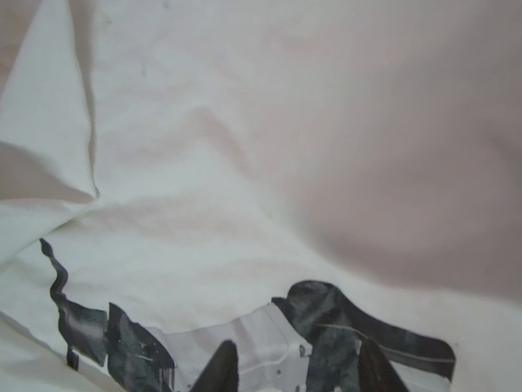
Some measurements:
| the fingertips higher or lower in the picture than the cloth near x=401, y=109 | lower |
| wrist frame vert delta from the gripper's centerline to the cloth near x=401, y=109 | 2.4 inches up |
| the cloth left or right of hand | right |
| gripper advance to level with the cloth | 2.0 inches |
